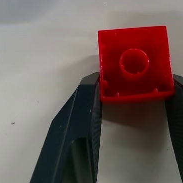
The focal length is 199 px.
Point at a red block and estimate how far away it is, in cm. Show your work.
Position in the image: (134, 63)
Opposite edges: (100, 67), (170, 62)
Apparent size = √((170 − 100)² + (67 − 62)²) = 70 px
Real size ≈ 3.2 cm
Distance from the camera = focal length × real size ÷ apparent size = 199 × 3.2 ÷ 70 = 9.1 cm
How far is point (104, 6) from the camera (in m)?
0.12
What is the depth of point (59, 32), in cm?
12.3
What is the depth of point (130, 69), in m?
0.09
